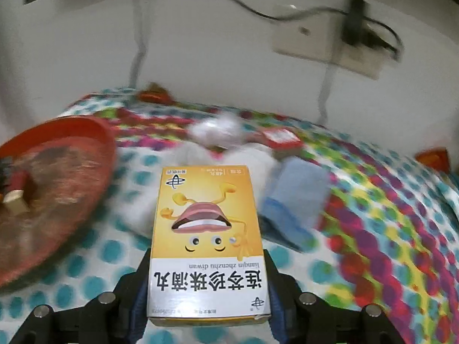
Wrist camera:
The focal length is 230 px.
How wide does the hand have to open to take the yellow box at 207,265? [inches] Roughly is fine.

It's about 2 inches across.

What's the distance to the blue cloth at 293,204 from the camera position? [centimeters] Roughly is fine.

Roughly 20 centimeters.

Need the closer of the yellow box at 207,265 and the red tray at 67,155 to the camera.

The yellow box, I think.

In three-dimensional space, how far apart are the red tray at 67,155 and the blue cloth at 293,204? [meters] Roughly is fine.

Around 0.33 meters.

